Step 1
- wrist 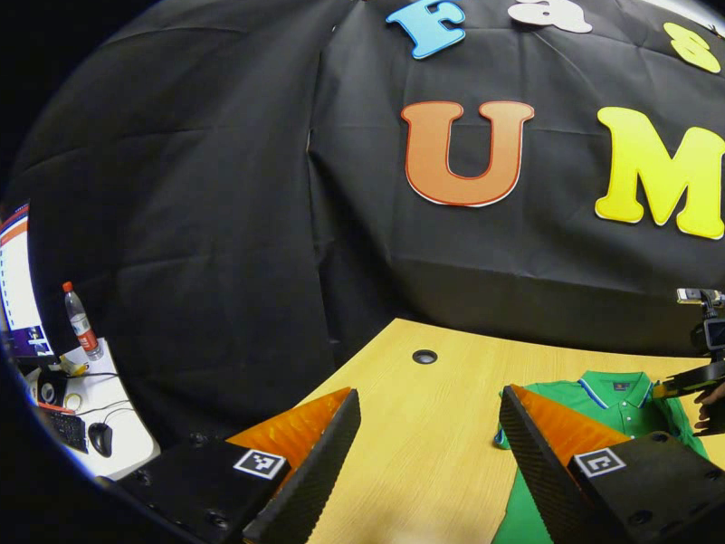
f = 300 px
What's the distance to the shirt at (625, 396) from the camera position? 31.5 centimeters
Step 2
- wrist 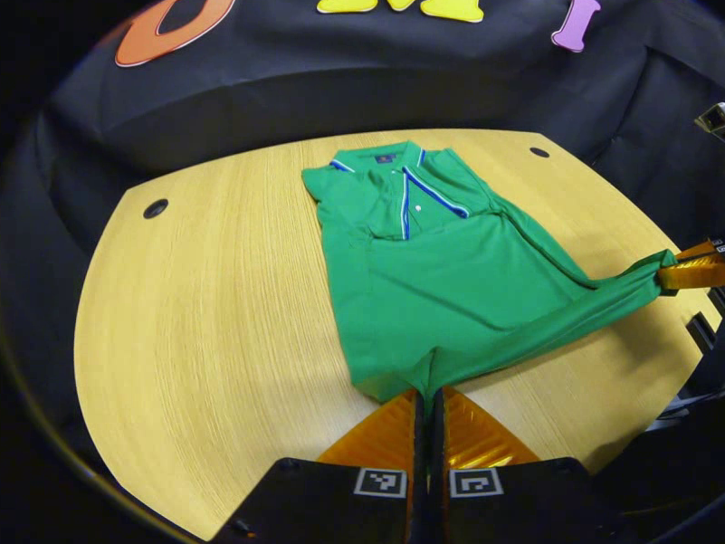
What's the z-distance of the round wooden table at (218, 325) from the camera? 26.2 centimeters
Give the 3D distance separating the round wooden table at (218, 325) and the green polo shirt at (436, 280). 22.8 centimeters
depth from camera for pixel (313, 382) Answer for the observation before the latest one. 83.2 centimeters
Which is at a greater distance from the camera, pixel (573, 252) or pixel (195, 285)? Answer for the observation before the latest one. pixel (195, 285)
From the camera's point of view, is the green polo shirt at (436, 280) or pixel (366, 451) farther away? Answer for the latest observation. the green polo shirt at (436, 280)
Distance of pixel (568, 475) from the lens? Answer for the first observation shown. 5.0 centimeters
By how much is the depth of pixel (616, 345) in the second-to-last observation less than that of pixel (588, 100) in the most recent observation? 7.3 centimeters
